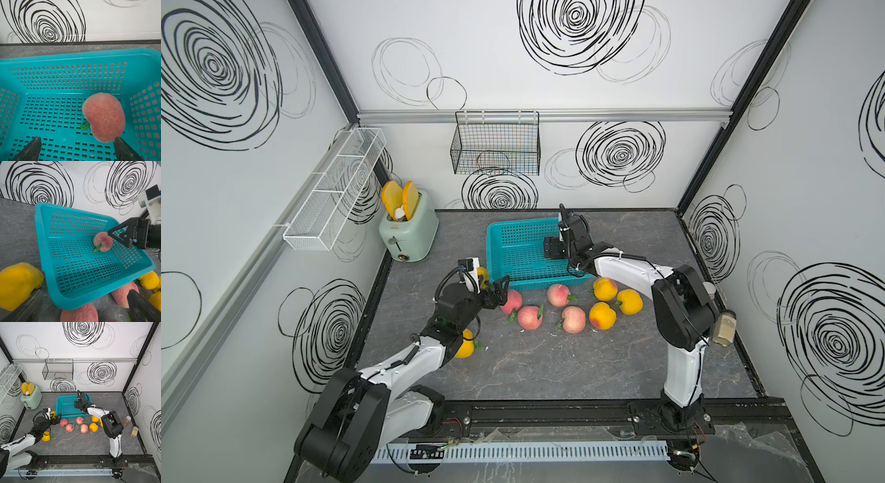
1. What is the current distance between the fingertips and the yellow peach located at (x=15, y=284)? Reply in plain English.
Measured from the fingertips, the yellow peach located at (x=15, y=284) is 11.9 cm away.
